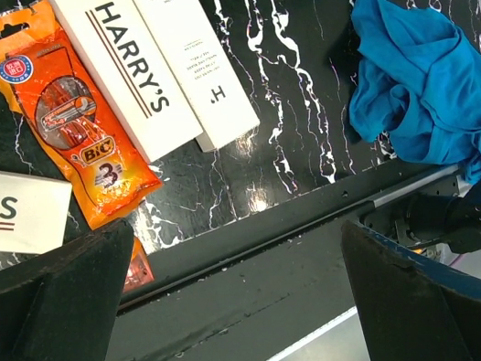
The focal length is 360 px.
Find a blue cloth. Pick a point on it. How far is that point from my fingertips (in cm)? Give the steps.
Where the fingertips would meet: at (239, 230), depth ≈ 14.9 cm
Blue cloth: at (428, 90), depth ≈ 45.6 cm
Forward = object depth − fingertip depth = 45.6 − 14.9 = 30.7 cm
Right of the fingertips ≈ 24.0 cm
Down from the fingertips ≈ -14.1 cm
Total distance = √(forward² + right² + down²) = √(30.7² + 24.0² + (-14.1)²) = 41.4 cm
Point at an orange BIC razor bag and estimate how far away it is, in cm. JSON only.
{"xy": [21, 50], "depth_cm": 27.4}
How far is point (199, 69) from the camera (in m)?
0.32
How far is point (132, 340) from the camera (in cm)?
33.3
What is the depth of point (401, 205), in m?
0.48
